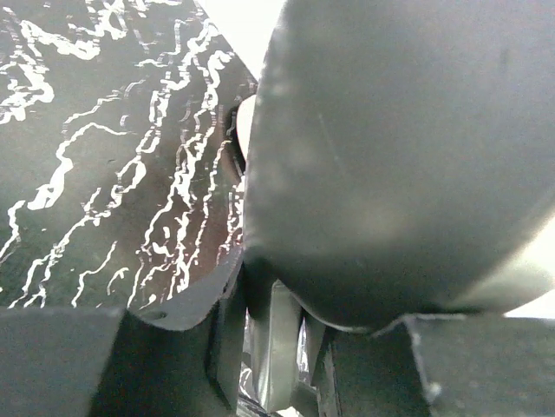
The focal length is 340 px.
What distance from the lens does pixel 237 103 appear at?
531mm

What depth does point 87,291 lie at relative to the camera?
10.27 inches

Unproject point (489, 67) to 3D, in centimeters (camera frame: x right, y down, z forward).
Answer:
(2.9, -2.0, 4.7)

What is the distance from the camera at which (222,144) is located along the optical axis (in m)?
0.469

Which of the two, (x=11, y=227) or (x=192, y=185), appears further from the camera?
(x=192, y=185)

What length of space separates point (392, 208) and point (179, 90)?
1.380 ft

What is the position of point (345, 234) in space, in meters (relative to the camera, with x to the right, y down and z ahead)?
(0.013, 0.004, 0.064)

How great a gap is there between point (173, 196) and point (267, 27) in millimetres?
343

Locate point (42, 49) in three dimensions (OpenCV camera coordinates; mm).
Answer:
(-200, -137, 283)

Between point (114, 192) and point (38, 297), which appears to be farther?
point (114, 192)

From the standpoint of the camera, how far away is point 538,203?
0.143 ft

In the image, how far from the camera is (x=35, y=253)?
23.8cm

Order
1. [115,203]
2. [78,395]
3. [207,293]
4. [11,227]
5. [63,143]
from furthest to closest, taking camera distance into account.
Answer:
1. [115,203]
2. [63,143]
3. [11,227]
4. [207,293]
5. [78,395]

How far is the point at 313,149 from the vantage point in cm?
6.8

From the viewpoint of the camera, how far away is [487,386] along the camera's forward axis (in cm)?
3.4

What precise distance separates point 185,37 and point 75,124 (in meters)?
0.242

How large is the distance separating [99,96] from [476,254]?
13.94 inches

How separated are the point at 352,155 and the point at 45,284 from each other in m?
0.259

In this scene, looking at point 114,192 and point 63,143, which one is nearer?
point 63,143

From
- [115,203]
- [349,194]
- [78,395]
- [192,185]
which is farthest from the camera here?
[192,185]

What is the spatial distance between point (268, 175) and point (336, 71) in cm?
2.9

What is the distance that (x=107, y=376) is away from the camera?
0.034 meters

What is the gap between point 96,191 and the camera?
0.952ft
